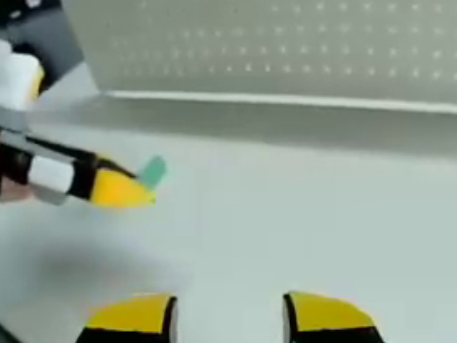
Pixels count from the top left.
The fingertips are 0.125m off the table.
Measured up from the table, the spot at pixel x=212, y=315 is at 0.000m.
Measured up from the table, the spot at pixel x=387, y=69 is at 0.052m.
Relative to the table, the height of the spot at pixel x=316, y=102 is 0.000m.
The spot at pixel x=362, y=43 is 0.083m above the table.
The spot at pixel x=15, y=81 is 0.175m above the table.
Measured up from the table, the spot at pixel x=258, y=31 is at 0.100m.
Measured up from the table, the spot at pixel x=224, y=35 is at 0.097m.
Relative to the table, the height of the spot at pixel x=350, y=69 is 0.050m.
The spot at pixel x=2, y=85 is 0.178m above the table.
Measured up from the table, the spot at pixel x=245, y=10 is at 0.127m.
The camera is 0.244m above the table.
